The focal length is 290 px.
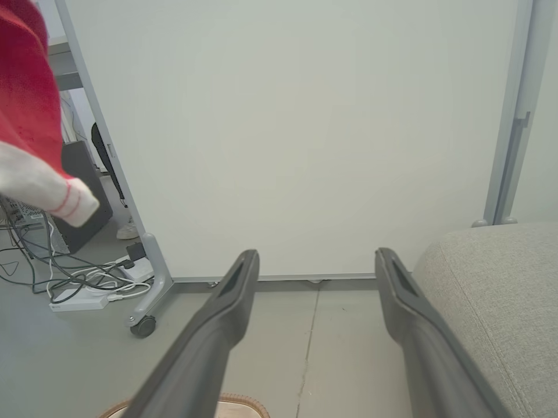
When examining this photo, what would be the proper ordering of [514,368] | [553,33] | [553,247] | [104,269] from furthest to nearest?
[104,269] → [553,33] → [553,247] → [514,368]

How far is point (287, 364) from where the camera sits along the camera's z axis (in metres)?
0.67

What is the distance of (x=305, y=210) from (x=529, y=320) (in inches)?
21.97

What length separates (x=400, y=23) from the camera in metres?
0.56

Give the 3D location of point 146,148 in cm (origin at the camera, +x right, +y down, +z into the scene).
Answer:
(-33.8, -15.4, 77.1)

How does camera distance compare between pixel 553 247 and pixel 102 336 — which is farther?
pixel 102 336

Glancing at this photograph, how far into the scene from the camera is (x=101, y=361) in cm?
77.7

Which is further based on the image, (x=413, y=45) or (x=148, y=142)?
(x=148, y=142)

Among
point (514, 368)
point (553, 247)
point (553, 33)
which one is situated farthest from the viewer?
point (553, 33)

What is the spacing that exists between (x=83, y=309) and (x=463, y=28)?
51.90 inches

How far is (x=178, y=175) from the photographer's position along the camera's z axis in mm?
789

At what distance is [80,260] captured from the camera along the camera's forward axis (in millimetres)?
1347

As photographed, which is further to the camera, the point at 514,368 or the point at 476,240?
the point at 476,240

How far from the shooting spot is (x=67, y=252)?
4.594 feet

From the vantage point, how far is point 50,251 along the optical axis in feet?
4.28

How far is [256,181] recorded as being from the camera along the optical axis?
76.0 cm

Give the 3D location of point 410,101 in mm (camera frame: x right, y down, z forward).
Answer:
(295, -243, 613)

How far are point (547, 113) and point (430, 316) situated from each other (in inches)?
30.91

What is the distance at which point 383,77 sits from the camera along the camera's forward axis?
0.60 meters

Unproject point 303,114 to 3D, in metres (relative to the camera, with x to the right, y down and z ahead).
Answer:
(0.056, -0.222, 0.666)

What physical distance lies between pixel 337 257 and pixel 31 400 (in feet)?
2.65

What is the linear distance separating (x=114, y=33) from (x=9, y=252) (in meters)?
1.41

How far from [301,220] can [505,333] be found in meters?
0.56
